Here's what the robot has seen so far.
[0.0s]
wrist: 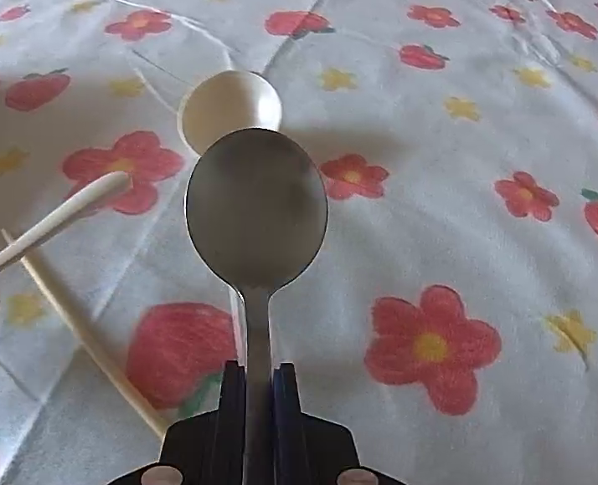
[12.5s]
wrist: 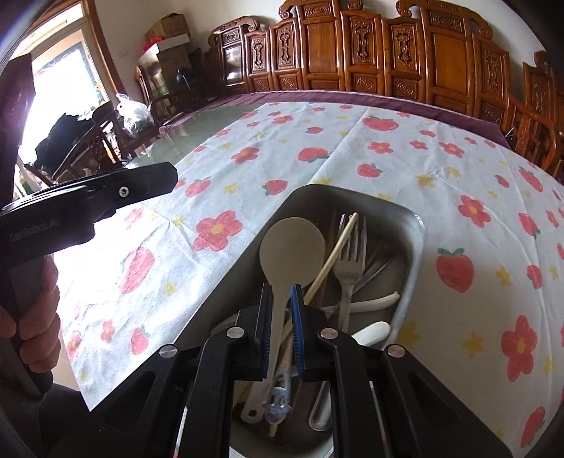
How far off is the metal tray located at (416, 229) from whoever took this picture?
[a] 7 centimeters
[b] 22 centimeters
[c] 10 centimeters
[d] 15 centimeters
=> d
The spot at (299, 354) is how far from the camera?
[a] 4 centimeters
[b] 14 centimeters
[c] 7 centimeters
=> c
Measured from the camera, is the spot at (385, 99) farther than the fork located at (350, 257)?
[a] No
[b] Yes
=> b
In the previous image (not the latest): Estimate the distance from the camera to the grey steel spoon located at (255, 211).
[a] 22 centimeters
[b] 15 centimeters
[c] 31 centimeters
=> b
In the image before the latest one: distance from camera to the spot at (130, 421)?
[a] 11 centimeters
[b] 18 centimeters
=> b
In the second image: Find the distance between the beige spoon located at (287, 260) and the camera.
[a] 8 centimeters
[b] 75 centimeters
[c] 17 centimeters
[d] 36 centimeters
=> c
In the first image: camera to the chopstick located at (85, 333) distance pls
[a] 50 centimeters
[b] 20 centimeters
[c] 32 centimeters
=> b
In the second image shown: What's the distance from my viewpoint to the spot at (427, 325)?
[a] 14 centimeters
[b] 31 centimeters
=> a
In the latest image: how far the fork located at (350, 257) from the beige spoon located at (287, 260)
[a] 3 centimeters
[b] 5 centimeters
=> b
